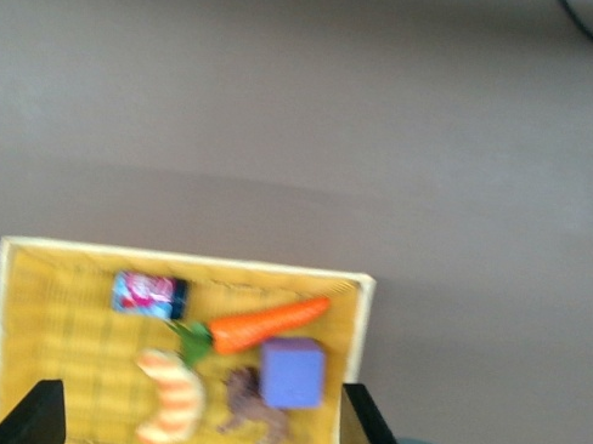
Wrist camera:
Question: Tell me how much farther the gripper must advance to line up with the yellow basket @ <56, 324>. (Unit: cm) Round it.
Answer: 38

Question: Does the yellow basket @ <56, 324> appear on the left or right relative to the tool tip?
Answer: left

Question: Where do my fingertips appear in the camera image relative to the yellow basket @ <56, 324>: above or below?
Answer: below

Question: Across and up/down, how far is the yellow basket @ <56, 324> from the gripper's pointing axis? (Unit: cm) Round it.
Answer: left by 20 / down by 10

